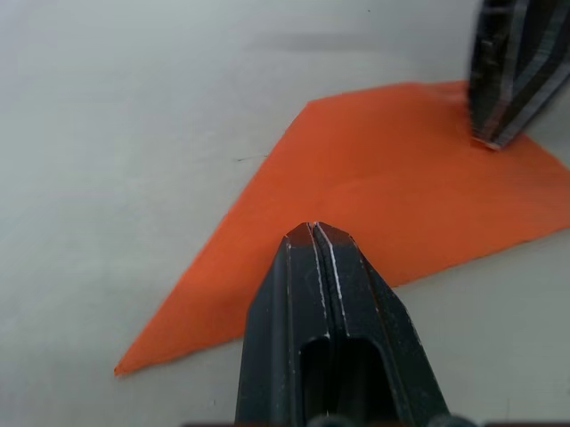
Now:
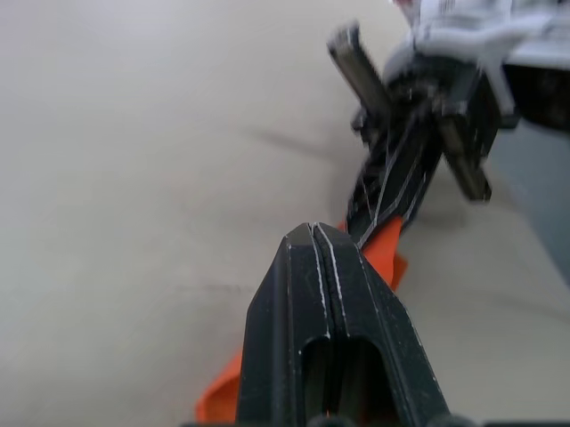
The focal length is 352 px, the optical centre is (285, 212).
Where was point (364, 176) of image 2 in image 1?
moved
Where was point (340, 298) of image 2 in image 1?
on the gripper
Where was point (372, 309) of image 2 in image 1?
on the gripper
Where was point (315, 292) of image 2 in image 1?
on the gripper
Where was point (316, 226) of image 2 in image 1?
on the gripper
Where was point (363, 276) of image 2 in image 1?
on the gripper
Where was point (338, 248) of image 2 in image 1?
on the gripper
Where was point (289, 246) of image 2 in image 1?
on the gripper
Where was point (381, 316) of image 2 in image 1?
on the gripper
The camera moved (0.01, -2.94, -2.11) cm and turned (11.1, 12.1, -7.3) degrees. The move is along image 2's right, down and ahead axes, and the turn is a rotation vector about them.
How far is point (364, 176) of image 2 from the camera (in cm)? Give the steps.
Same point in image 1: it moved, so can't triangulate
Estimated depth ≈ 16.4 cm
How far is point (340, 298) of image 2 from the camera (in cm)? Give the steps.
Same point in image 1: it moves with the camera, so can't triangulate
Estimated depth ≈ 6.3 cm
